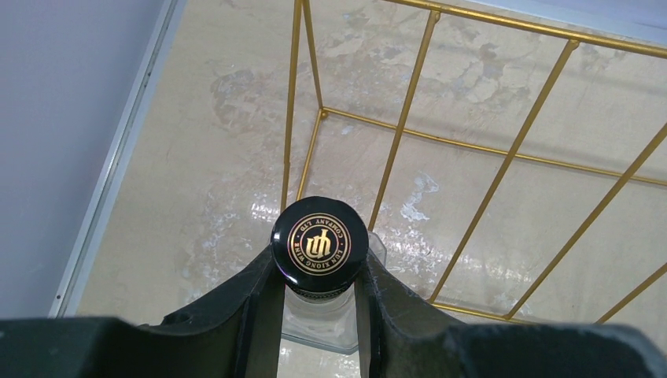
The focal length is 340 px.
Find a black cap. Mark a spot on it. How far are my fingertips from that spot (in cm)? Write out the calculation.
Where the fingertips would meet: pixel (320, 247), depth ≈ 14.8 cm
Black cap: pixel (320, 234), depth ≈ 9.8 cm
Ahead = object depth - fingertip depth = 9.8 - 14.8 = -5.0 cm
Right of the fingertips ≈ 0.3 cm
Down from the fingertips ≈ -1.2 cm
Distance = √(ahead² + right² + down²) = √((-5.0)² + 0.3² + (-1.2)²) = 5.2 cm
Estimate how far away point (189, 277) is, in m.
0.387
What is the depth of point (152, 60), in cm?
44.1
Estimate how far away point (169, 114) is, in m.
0.416
